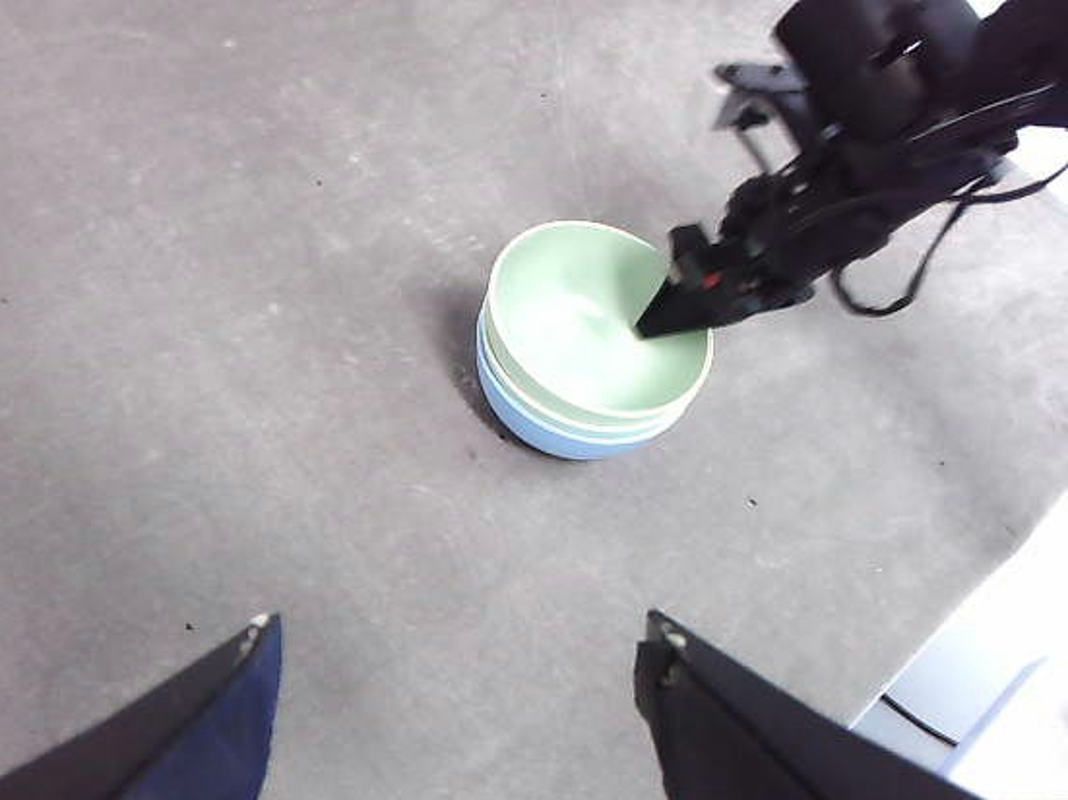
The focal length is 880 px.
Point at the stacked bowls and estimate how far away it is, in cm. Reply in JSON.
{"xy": [574, 328], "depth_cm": 59.1}
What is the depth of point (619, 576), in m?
0.521
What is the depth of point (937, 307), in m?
0.716
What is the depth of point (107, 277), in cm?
56.2
